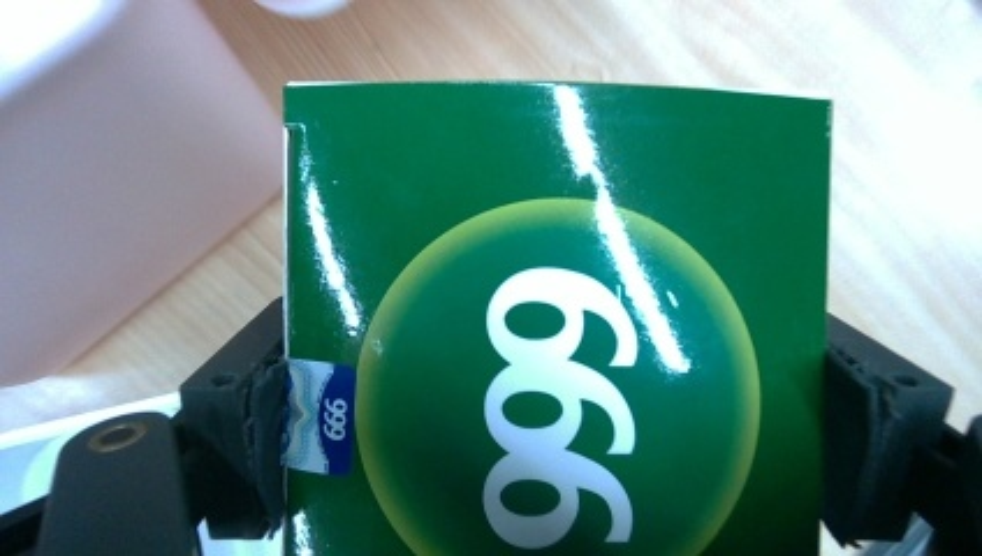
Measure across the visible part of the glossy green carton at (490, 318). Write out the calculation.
True size: about 7.7 cm
Opposite edges: (288, 318), (823, 318)
Apparent size = 823 - 288 = 535 px
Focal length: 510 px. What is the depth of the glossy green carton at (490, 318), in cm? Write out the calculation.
Depth = focal length * true size / apparent size = 510 * 7.7 / 535 = 7.3 cm
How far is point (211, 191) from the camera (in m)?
0.176
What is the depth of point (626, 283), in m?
0.071
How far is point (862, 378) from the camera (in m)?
0.067
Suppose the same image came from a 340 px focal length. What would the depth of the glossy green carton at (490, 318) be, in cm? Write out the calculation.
Depth = focal length * true size / apparent size = 340 * 7.7 / 535 = 4.9 cm
